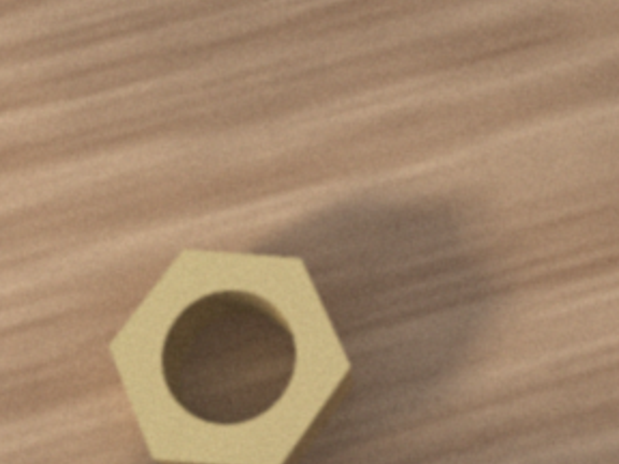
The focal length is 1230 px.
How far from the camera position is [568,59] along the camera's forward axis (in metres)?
0.173

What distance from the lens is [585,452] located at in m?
0.158

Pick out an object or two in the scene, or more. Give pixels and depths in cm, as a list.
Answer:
- nut (181, 321): 15.6 cm

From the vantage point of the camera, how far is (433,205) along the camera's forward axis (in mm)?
169

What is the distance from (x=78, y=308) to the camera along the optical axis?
0.169 m

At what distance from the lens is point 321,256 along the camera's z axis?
0.551ft

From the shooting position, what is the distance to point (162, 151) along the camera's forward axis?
6.85 inches

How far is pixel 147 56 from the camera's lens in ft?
0.585
